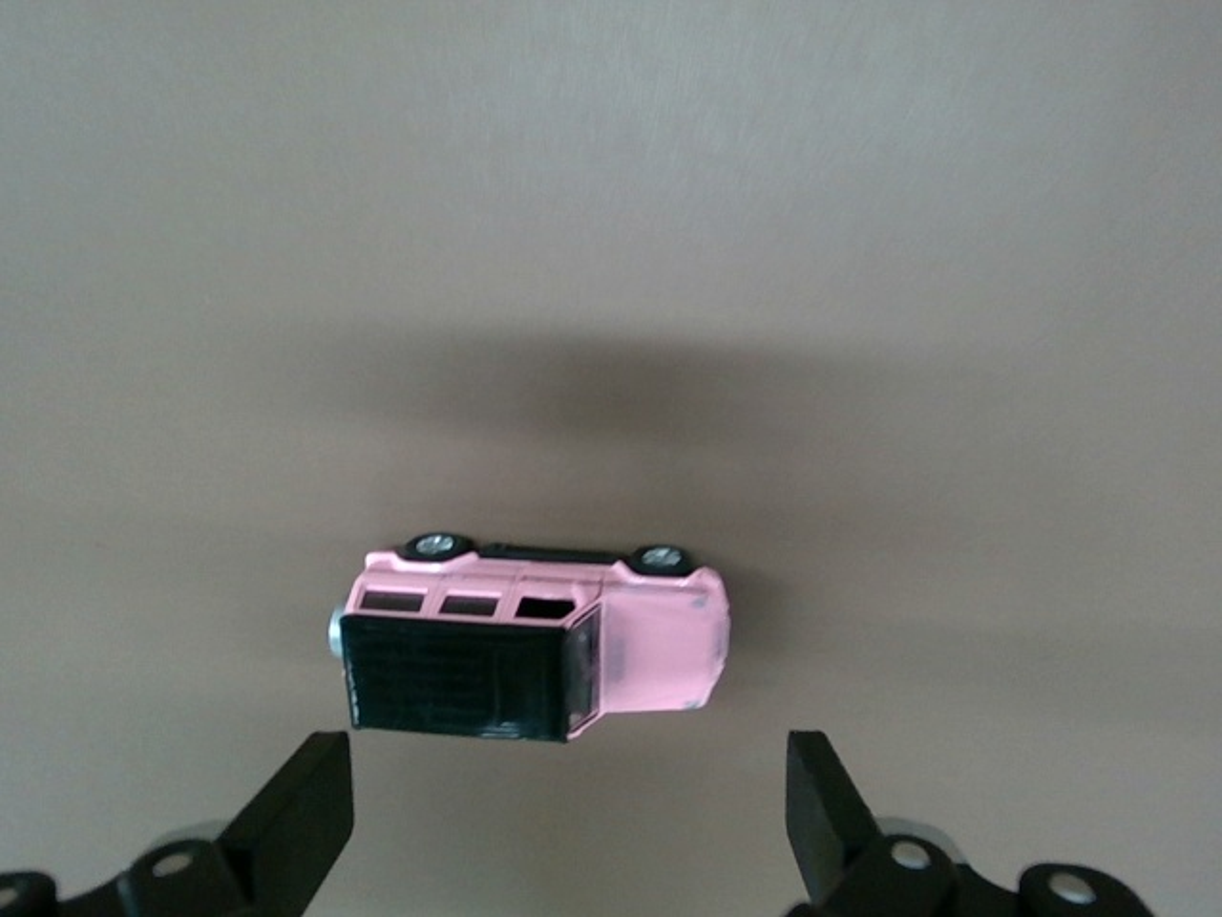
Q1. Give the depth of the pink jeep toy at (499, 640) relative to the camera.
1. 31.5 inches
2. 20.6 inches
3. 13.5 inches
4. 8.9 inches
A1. 4. 8.9 inches

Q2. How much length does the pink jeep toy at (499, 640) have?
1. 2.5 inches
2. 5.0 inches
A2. 2. 5.0 inches

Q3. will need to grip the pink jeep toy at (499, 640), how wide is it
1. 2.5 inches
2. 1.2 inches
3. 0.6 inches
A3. 1. 2.5 inches

